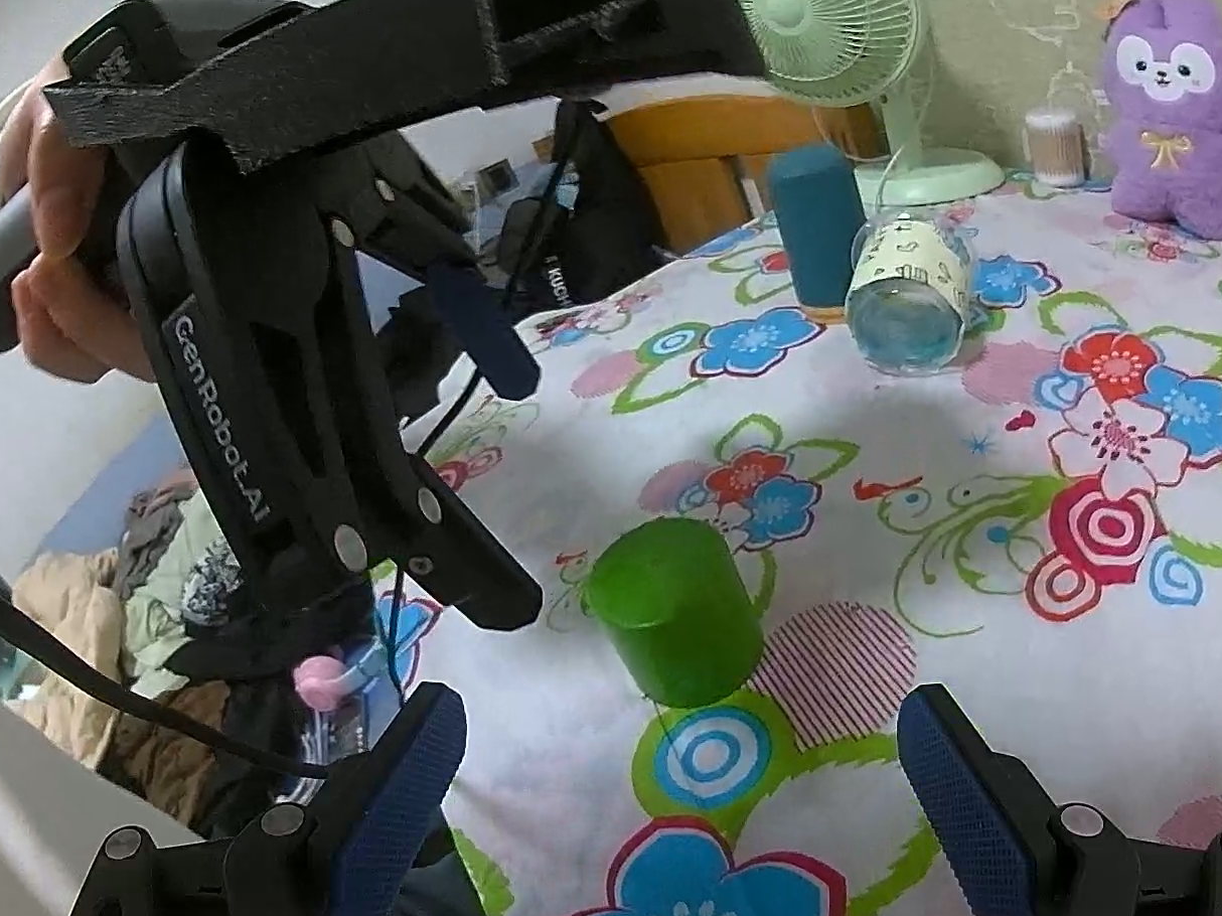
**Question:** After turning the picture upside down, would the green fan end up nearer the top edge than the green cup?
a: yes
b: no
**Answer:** b

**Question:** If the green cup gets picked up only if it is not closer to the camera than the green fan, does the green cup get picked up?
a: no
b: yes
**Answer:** a

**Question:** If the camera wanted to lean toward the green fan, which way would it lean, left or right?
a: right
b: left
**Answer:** a

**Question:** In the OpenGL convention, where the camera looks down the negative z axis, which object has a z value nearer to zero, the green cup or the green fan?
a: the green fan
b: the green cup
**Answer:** b

